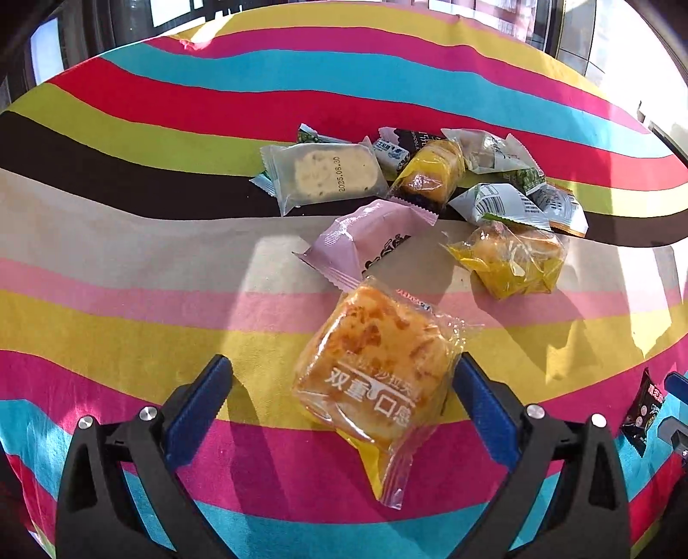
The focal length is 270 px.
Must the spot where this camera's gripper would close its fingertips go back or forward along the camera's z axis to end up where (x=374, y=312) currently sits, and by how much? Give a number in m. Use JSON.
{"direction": "back", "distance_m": 0.041}

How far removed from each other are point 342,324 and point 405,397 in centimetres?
3.1

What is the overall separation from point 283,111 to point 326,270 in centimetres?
18.5

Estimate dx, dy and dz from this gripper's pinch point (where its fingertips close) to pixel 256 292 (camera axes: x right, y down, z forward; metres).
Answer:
(-0.046, -0.030, 0.007)

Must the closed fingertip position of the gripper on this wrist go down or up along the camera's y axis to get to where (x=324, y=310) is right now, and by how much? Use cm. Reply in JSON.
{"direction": "up", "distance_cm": 2.1}

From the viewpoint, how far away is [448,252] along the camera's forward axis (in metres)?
0.154

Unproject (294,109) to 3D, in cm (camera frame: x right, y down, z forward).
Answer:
(-4.6, -16.6, 21.1)

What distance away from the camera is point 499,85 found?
0.211 meters

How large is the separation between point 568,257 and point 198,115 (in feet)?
1.135

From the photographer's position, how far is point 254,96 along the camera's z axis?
0.675ft

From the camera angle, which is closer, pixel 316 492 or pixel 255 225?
pixel 316 492

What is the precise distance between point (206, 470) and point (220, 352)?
0.059 metres

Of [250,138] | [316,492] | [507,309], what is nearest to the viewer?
[316,492]

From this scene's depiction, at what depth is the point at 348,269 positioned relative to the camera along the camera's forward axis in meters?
0.124

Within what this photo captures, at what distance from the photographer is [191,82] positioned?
184 millimetres

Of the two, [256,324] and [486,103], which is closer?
[256,324]

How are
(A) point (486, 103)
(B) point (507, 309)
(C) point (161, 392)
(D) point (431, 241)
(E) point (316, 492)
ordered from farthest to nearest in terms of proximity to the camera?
(A) point (486, 103)
(D) point (431, 241)
(B) point (507, 309)
(C) point (161, 392)
(E) point (316, 492)

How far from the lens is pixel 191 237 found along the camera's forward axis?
0.530 ft

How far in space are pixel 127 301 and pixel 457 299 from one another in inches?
8.03

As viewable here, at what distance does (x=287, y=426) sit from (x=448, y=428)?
0.070m

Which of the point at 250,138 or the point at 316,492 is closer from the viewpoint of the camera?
the point at 316,492

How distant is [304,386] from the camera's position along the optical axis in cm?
7.6

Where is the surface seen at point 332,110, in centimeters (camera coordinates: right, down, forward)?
(-1.0, -16.5, 21.5)

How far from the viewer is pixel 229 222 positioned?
17.0 cm

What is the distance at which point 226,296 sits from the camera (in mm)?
135

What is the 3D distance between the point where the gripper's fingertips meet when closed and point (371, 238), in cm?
5.9

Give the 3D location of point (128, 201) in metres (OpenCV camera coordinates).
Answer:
(-0.168, -0.064, 0.150)
